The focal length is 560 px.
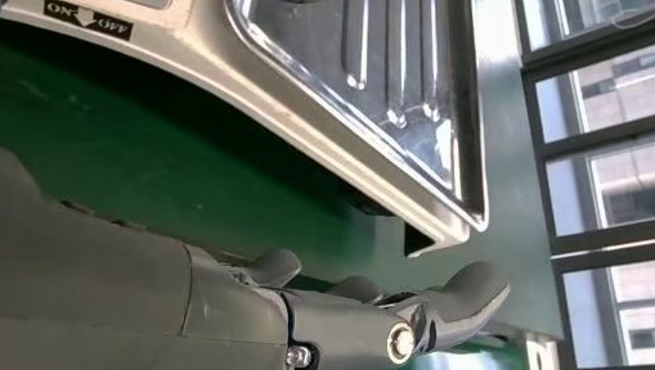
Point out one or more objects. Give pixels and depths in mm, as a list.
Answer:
- tray (376, 36): 335 mm

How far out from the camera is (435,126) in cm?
36.5

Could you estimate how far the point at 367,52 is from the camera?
0.319 m

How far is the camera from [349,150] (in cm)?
26.7

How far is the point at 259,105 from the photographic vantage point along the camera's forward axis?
0.226m

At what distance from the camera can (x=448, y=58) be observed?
41.8 centimetres

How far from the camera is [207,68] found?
210 millimetres

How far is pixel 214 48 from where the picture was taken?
211 mm

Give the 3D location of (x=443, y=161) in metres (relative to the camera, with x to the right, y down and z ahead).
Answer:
(0.075, -0.016, 0.356)

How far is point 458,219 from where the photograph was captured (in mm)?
338

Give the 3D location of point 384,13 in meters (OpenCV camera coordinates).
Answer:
(0.036, -0.111, 0.350)
